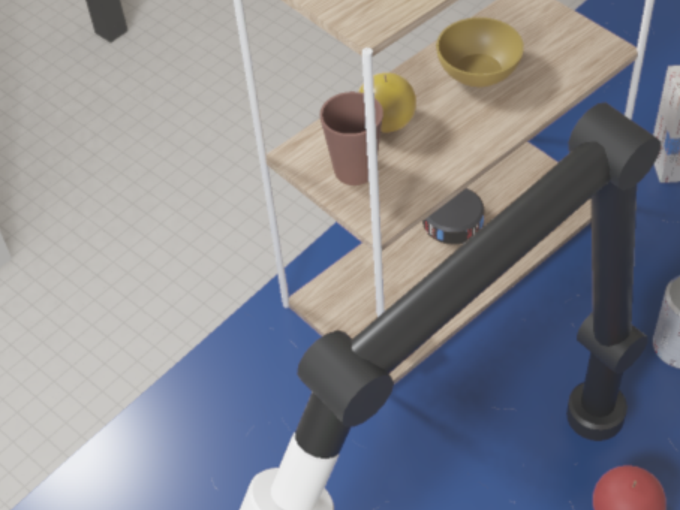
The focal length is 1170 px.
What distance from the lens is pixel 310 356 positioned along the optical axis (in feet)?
3.039

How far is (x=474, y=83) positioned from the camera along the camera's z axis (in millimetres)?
1356

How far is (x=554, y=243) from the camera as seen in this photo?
1.587 meters

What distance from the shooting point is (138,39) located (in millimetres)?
2871

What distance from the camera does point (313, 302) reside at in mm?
1548

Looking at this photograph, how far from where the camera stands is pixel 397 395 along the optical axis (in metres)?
1.462

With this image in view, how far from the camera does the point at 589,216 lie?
1614 millimetres

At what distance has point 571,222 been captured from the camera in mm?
1609
